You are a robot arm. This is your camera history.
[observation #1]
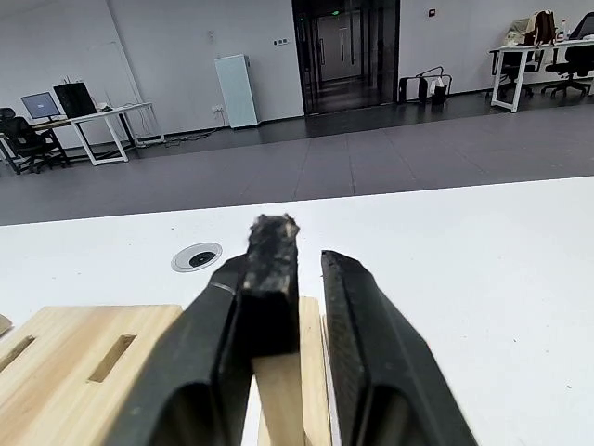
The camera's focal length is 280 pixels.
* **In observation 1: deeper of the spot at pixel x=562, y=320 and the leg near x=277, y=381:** the spot at pixel x=562, y=320
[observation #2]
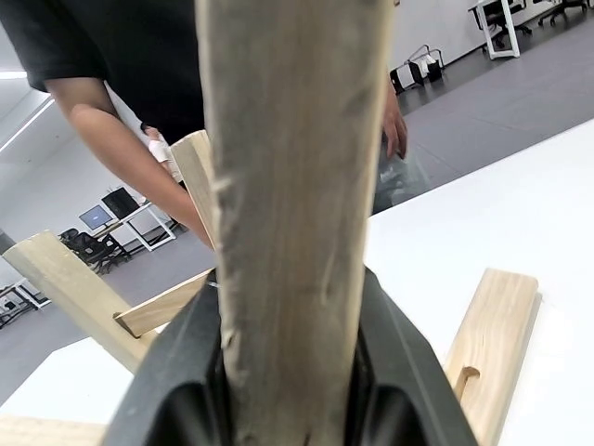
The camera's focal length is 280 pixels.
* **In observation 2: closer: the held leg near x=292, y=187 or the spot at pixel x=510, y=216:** the held leg near x=292, y=187
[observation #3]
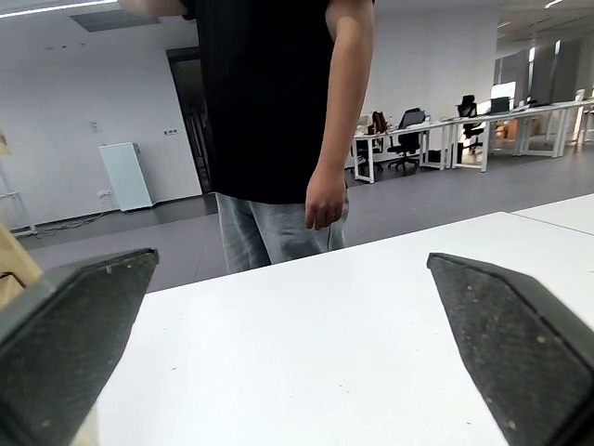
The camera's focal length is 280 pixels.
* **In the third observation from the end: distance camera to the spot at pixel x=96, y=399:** 0.161 m
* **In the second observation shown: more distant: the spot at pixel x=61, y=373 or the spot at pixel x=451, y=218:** the spot at pixel x=61, y=373
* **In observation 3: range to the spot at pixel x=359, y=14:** 0.501 m
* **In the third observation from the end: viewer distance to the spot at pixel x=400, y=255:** 0.275 m
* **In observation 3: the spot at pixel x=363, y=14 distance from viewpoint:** 0.502 m
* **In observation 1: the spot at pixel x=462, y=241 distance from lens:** 0.280 m
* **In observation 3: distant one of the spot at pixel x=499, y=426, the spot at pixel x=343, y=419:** the spot at pixel x=343, y=419
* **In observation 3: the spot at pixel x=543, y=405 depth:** 0.053 m
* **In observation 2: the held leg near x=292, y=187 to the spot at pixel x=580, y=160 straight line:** 0.434 m
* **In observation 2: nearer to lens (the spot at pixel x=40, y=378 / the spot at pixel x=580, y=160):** the spot at pixel x=580, y=160
